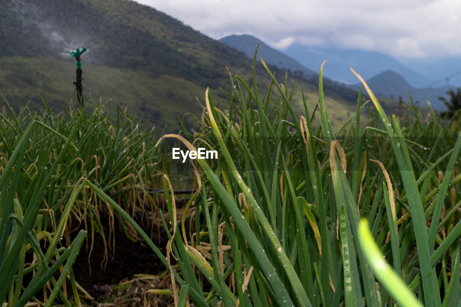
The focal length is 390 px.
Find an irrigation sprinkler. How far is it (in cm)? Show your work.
Location: (79, 75)
Opposite edges: (77, 48), (80, 106)
Span in pixels = √((80 − 77)² + (106 − 48)²) = 58 px
Actual span ≈ 45.0 cm
Distance = focal length × actual span / span in pixels = 390 × 45.0 / 58 = 302.6 cm
